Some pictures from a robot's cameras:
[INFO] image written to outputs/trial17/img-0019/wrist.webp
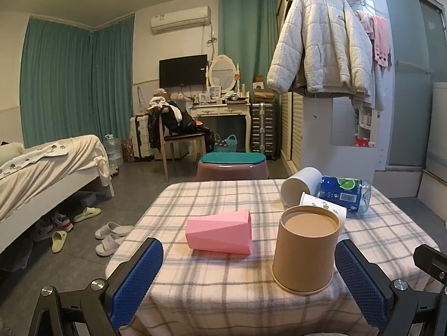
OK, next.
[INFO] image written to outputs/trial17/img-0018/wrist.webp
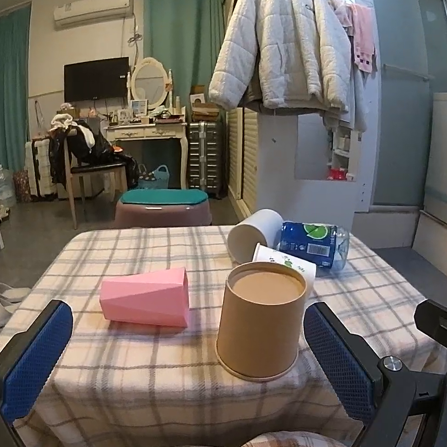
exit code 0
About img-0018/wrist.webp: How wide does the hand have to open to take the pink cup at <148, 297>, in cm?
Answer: Approx. 5.8 cm.
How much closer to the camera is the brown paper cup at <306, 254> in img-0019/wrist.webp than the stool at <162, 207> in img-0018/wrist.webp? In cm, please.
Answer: 69.2 cm.
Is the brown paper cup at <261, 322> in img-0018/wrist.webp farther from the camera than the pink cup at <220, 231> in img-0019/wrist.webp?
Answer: No.
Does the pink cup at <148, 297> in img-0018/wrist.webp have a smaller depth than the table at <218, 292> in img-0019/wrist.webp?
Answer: No.
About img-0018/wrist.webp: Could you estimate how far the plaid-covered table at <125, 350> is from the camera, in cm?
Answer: Approx. 27.6 cm.
